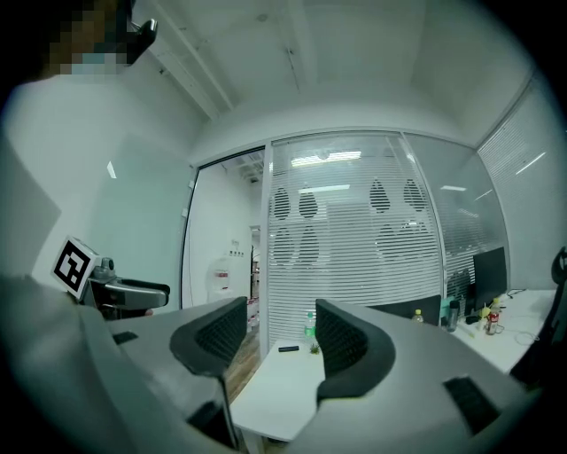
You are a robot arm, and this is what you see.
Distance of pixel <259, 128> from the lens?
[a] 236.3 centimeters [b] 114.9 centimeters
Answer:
[b]
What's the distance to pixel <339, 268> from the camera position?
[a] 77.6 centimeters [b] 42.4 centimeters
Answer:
[a]
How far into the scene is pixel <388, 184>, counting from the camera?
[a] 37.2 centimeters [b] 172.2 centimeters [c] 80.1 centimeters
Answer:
[c]
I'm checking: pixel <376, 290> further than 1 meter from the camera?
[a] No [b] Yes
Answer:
[a]
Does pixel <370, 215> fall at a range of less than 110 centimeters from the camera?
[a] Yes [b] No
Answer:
[a]
